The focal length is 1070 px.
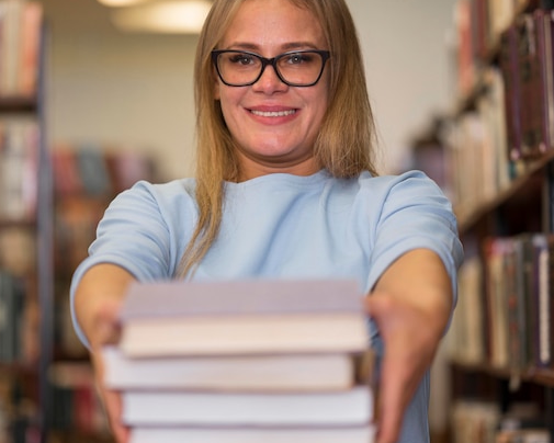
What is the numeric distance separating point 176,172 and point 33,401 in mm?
2883

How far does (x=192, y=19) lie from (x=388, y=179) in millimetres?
5647

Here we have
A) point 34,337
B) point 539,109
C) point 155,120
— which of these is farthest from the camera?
point 155,120

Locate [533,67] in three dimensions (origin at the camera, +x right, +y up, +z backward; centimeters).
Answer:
(49, 30, -206)

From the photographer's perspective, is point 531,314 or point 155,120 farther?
point 155,120

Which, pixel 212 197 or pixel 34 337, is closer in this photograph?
pixel 212 197

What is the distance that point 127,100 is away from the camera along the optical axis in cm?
719

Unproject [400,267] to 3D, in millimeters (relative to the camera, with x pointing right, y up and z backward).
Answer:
(114, -42, -984)

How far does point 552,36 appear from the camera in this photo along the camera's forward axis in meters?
2.00

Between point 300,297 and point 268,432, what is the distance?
109mm

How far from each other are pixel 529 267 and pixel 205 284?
5.24 ft

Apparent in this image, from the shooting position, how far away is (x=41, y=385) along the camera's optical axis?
11.9 ft

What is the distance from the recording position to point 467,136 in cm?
353

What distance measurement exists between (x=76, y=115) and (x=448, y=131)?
3299mm

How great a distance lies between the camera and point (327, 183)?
133 centimetres

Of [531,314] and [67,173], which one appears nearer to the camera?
[531,314]

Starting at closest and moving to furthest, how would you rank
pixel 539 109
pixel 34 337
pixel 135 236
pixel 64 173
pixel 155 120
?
pixel 135 236, pixel 539 109, pixel 34 337, pixel 64 173, pixel 155 120

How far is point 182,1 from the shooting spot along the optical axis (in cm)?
635

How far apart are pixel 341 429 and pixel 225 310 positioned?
129 mm

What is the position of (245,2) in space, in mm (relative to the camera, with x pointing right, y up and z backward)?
(-39, 271, -1328)

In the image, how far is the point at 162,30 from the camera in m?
6.91

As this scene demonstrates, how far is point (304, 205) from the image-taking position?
131 centimetres

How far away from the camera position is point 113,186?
6122mm
